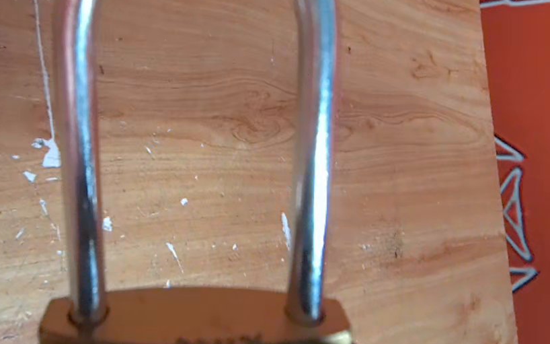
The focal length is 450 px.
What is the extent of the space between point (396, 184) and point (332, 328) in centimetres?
36.2

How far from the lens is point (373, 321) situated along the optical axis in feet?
1.312

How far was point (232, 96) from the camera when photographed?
11.66 inches

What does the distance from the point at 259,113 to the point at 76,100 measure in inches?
9.73

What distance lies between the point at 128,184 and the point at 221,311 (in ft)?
0.543

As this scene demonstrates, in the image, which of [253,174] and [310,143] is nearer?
[310,143]

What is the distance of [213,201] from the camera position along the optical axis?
28.2 centimetres

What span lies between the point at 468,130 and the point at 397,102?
0.480 ft

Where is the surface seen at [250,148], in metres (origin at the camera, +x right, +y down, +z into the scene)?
(-0.018, -0.016, 0.306)

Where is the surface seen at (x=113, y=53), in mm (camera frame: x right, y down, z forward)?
(-88, -61, 231)

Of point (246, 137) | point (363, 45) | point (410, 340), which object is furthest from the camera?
point (410, 340)

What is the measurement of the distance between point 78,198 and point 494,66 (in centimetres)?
70.6

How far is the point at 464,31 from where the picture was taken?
22.35 inches

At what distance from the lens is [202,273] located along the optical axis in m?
0.274

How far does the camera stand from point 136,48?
24.2cm

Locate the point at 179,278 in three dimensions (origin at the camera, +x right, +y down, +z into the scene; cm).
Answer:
(-5.6, 5.6, 26.1)

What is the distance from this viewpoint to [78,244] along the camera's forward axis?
0.077m

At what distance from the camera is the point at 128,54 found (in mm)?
238

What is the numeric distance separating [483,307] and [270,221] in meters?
0.329

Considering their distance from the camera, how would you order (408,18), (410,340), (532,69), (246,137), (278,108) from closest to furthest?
(246,137) < (278,108) < (410,340) < (408,18) < (532,69)

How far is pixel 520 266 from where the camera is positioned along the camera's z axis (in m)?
0.678

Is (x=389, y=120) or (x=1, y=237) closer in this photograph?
(x=1, y=237)
